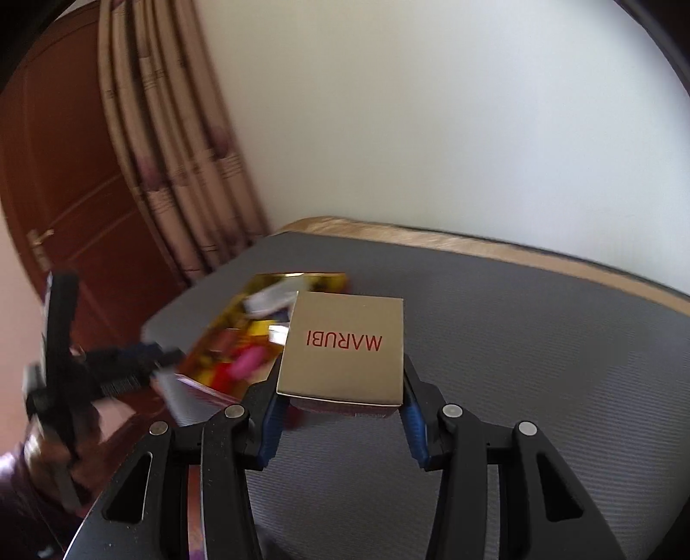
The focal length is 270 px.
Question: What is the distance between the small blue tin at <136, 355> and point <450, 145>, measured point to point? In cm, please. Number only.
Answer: Not in view

